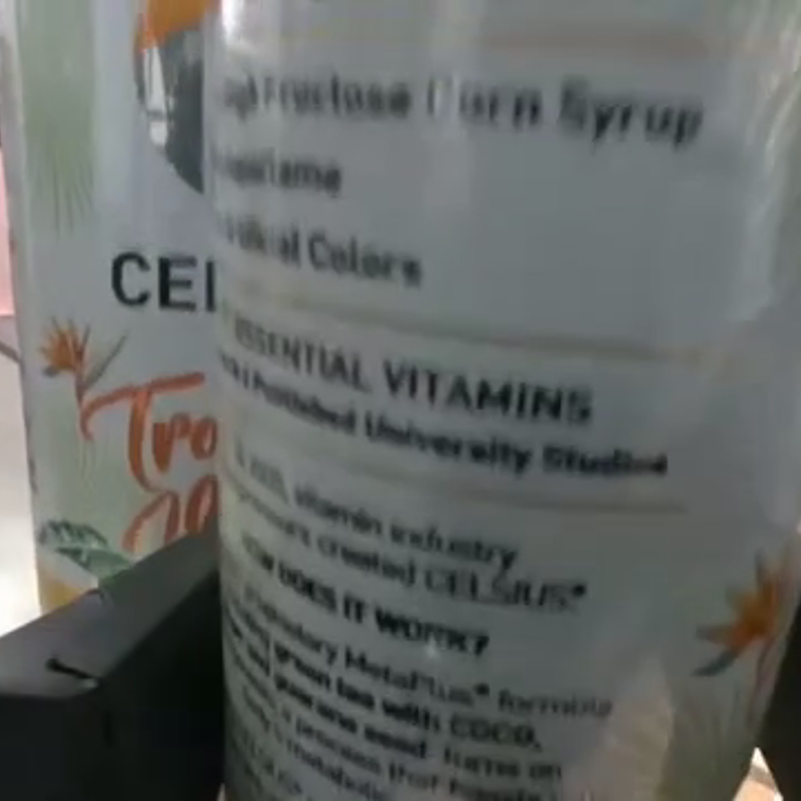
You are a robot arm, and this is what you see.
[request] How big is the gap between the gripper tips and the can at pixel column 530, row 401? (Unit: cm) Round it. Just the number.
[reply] 6
